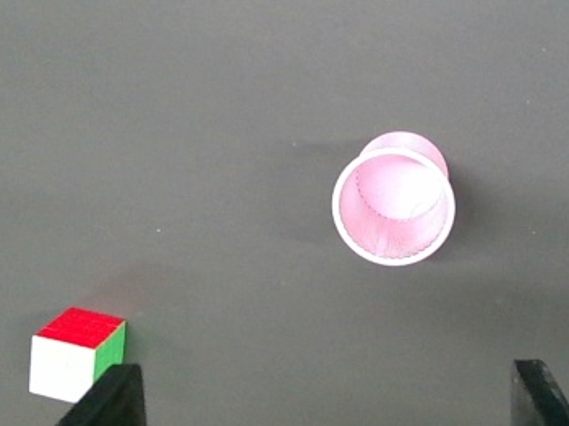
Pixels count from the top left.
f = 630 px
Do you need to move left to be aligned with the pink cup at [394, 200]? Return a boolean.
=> false
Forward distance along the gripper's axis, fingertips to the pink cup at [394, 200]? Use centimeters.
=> 38
